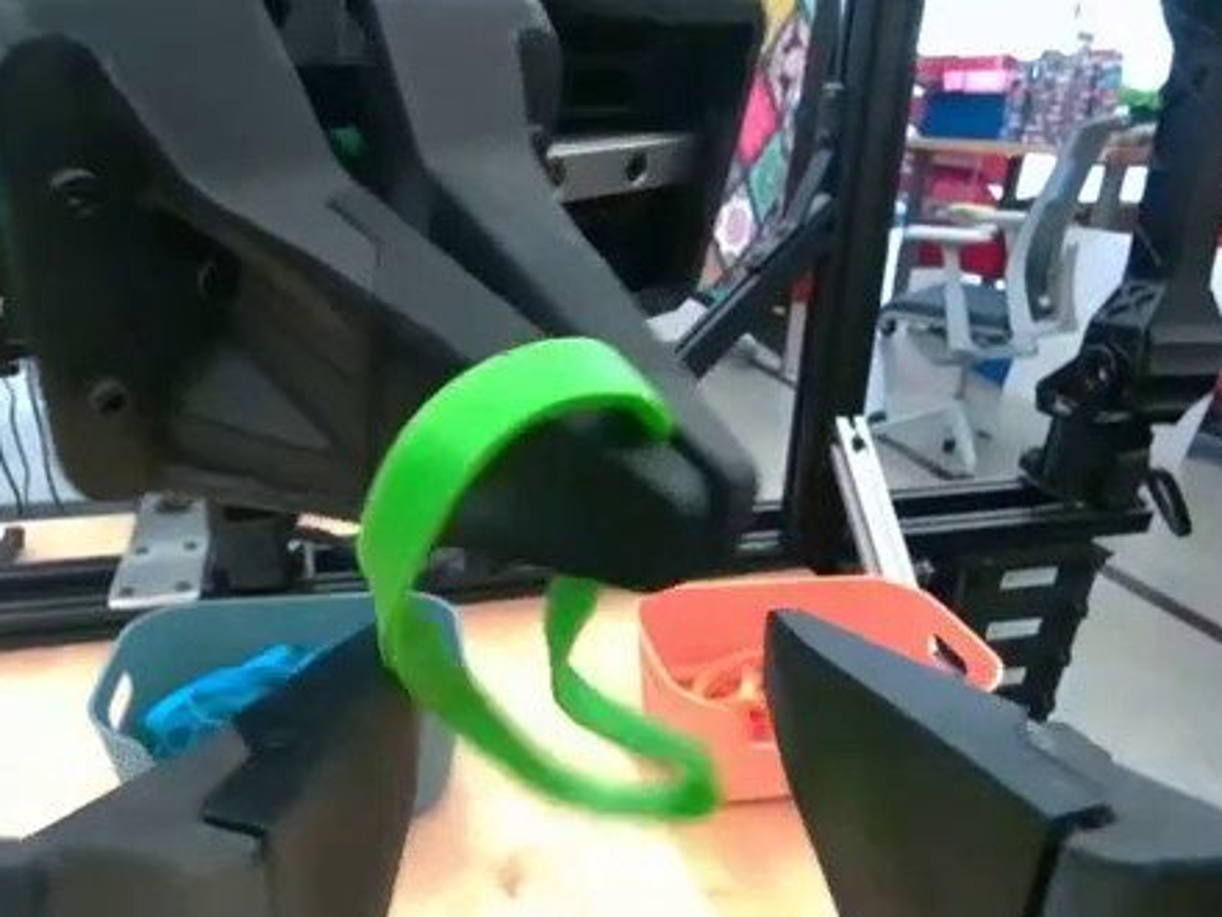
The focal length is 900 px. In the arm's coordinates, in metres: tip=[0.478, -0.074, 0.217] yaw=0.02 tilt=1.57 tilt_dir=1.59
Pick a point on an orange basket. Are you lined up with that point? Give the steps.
Orange basket: at (704, 621)
Where the gripper would land, going straight down: (598, 667)
Gap right in the picture ≈ 0.083 m
Gap up in the picture ≈ 0.311 m
Picture right, in the arm's axes = (cos(yaw), sin(yaw)) = (cos(0.02), sin(0.02)) = (1.000, 0.020)
Picture up, in the arm's axes = (-sin(yaw), cos(yaw)) = (-0.020, 1.000)
Move = gap right × picture right + gap up × picture up = 0.083 × (1.000, 0.020) + 0.311 × (-0.020, 1.000) = (0.077, 0.313) m
Goal = tip + move = (0.478, -0.074) + (0.077, 0.313) = (0.555, 0.239) m
Distance to move = √(0.077² + 0.313²) = 0.322 m
Lined up (within 0.02 m)? 0.322 ≥ 0.02, so no
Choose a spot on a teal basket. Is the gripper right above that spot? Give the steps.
Teal basket: at (209, 634)
Where the gripper would land, going straight down: (598, 667)
Gap right in the picture ≈ -0.161 m
Gap up in the picture ≈ 0.294 m
Picture right, in the arm's axes = (cos(yaw), sin(yaw)) = (cos(0.02), sin(0.02)) = (1.000, 0.020)
Picture up, in the arm's axes = (-sin(yaw), cos(yaw)) = (-0.020, 1.000)
Move = gap right × picture right + gap up × picture up = -0.161 × (1.000, 0.020) + 0.294 × (-0.020, 1.000) = (-0.167, 0.291) m
Goal = tip + move = (0.478, -0.074) + (-0.167, 0.291) = (0.311, 0.217) m
Distance to move = √((-0.167)² + 0.291²) = 0.336 m
Lined up (within 0.02 m)? 0.336 ≥ 0.02, so no
